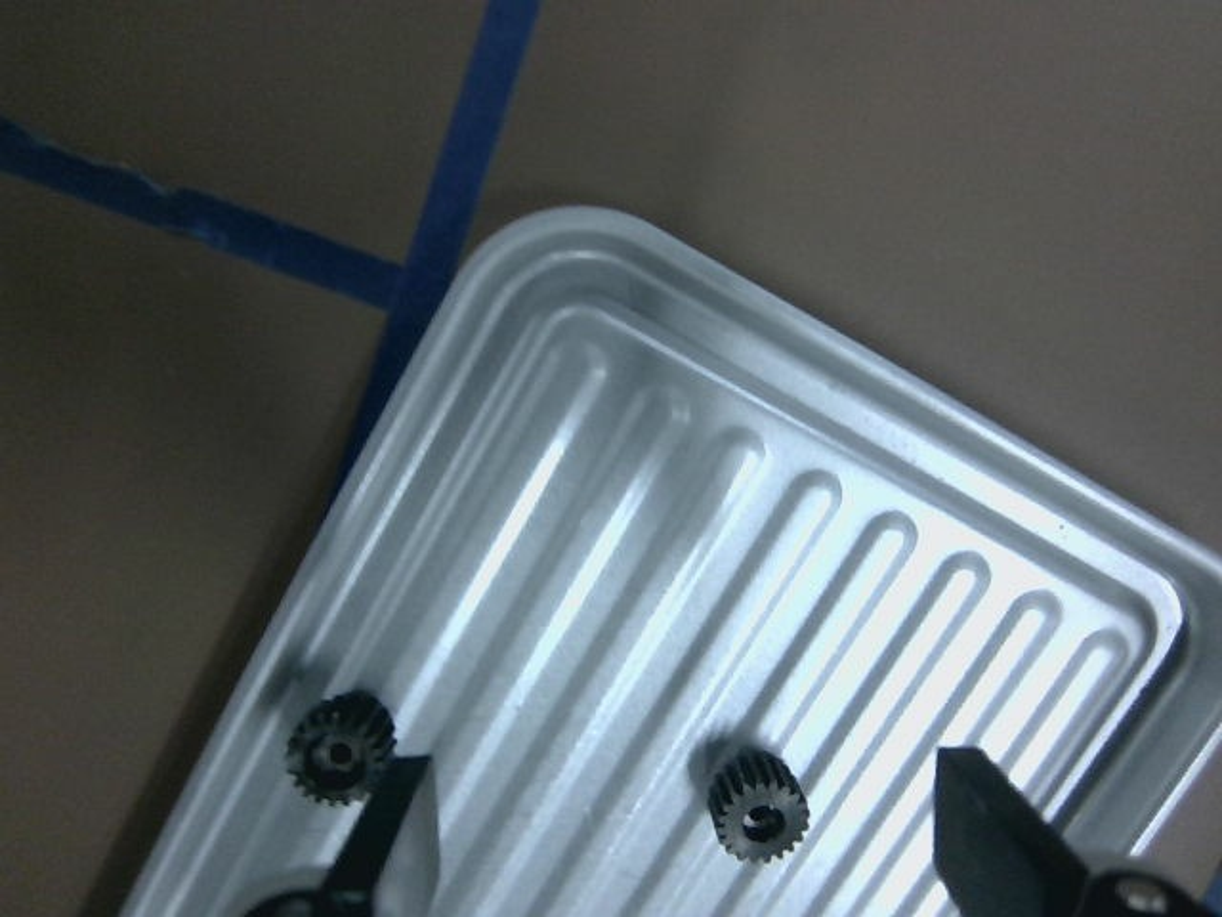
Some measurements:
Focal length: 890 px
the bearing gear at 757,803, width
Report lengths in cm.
2.1 centimeters
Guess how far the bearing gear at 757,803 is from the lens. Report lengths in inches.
7.8 inches
